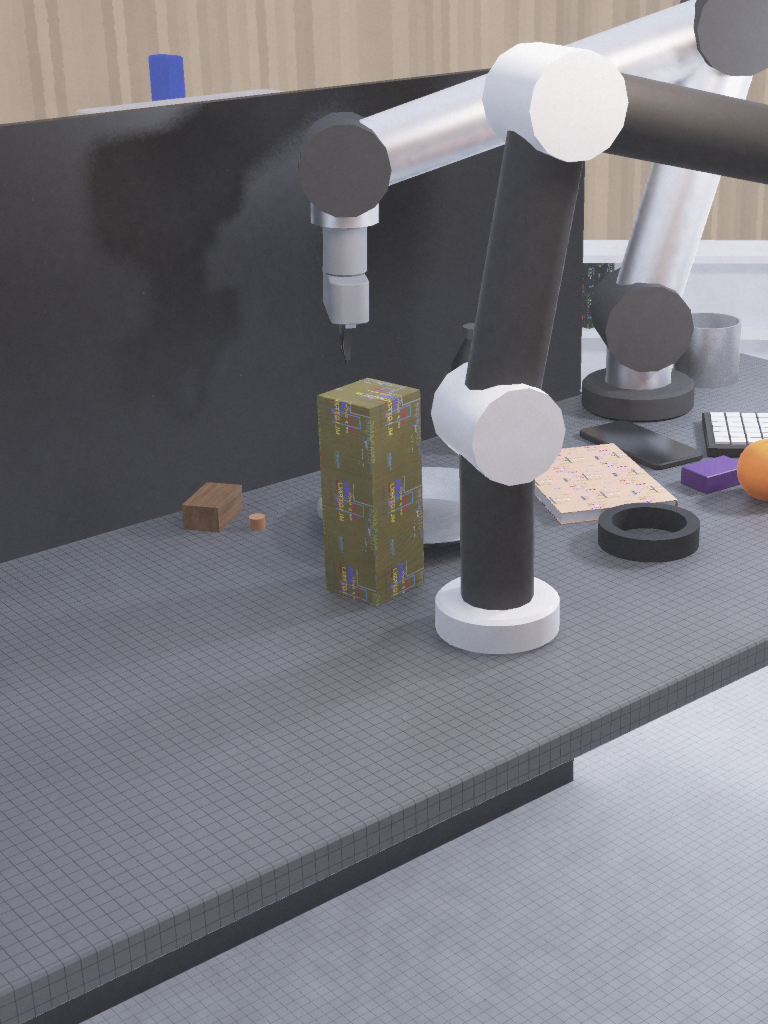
### camera to the book at [595, 484] distance pls
Tell me briefly.
Looks like 1.67 meters.

### how far is it the block at [212, 507] to the cap at [257, 522]
Tell me briefly.
About 0.05 meters apart.

### will need to grip the box at [371, 489], how wide is it
Tell me briefly.
Roughly 0.09 meters.

### The block at [212, 507] and the box at [371, 489]: which one is nearer to the camera? Answer in a sentence.
The closer one is the box.

### Roughly how long would you say the box at [371, 489] is? Answer in a sentence.
I make the box at [371, 489] about 0.21 meters.

